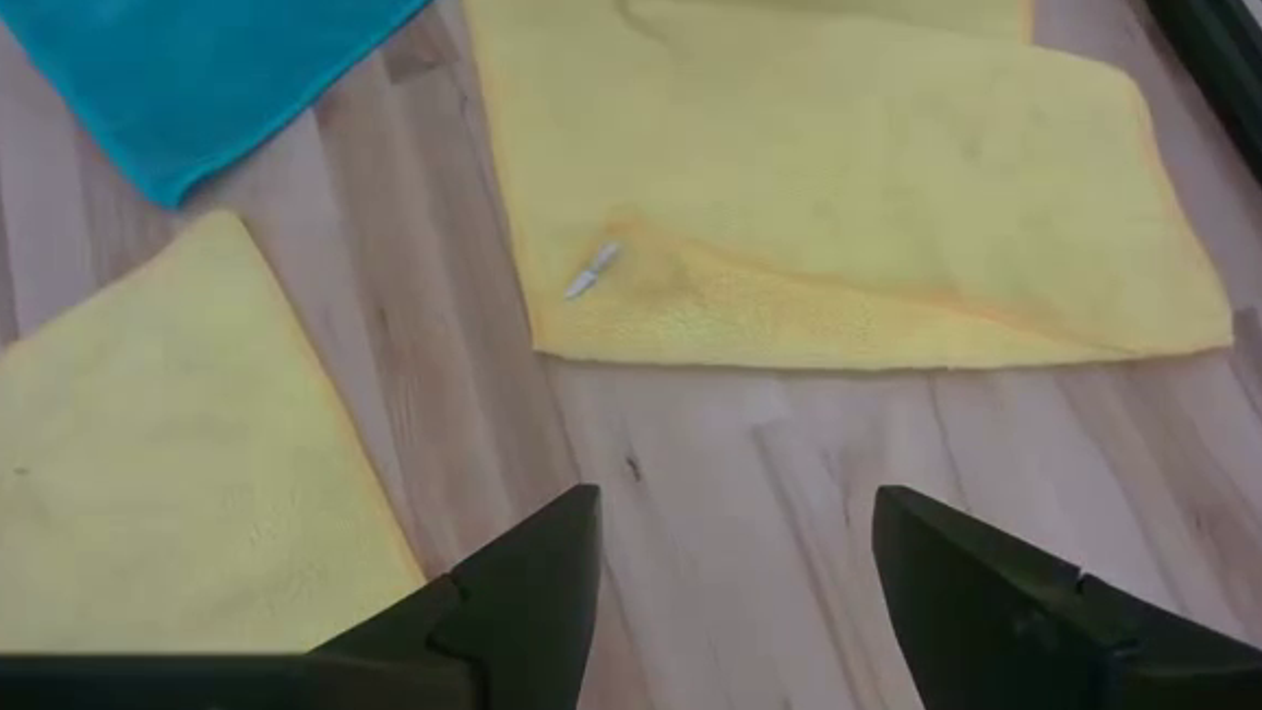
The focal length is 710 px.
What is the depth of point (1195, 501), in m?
0.283
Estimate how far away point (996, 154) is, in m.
0.323
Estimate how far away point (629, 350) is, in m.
0.322
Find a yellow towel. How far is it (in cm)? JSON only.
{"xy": [874, 188], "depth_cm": 32.6}
